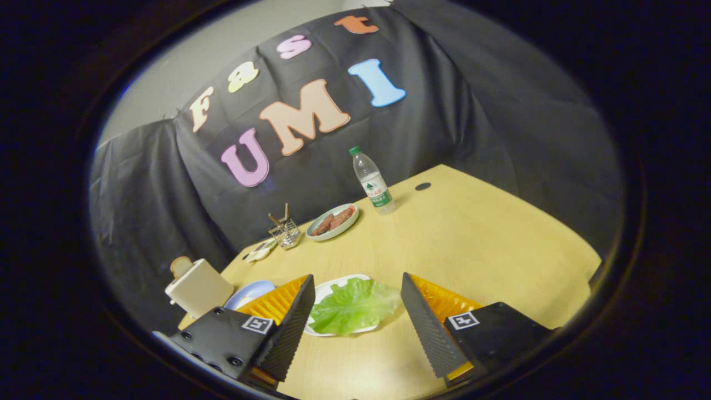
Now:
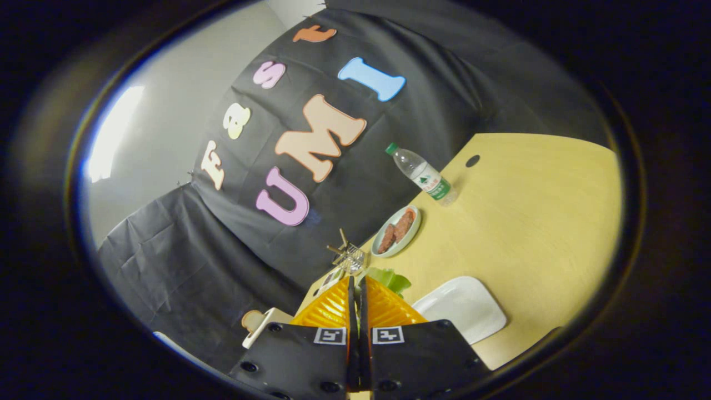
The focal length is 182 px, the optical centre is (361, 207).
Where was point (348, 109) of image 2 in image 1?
[340, 102]
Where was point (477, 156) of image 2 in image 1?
[429, 184]
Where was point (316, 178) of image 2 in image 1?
[284, 151]
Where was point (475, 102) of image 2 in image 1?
[459, 136]
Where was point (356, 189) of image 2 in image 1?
[314, 174]
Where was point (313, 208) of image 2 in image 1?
[270, 176]
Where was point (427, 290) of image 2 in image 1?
[335, 276]
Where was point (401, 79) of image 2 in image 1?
[402, 92]
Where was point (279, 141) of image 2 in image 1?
[267, 107]
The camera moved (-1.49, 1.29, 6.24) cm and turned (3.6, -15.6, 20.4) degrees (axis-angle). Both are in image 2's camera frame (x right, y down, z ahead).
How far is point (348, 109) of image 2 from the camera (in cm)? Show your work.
Same point in image 1: (340, 102)
Lens distortion: too large to triangulate
Depth by eye: about 69.7 cm
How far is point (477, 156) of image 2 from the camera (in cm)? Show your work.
Same point in image 1: (429, 184)
Lens distortion: too large to triangulate
Depth by eye: about 45.3 cm
